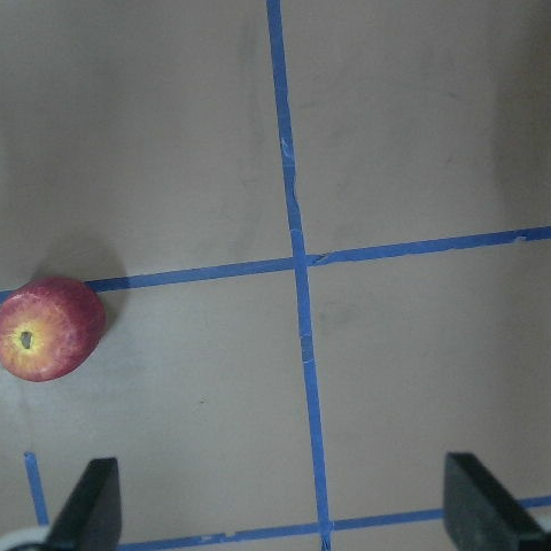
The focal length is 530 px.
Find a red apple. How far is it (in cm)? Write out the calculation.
Position in the image: (48, 324)
Edge pixels: (6, 368), (87, 287)
Size in the image = √((87 − 6)² + (368 − 287)²) = 115 px
Real size ≈ 8.1 cm
Distance = focal length × real size ÷ size in the image = 530 × 8.1 ÷ 115 = 37.3 cm
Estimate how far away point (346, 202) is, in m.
0.418
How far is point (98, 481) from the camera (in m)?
0.131
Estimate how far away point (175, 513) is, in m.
0.470
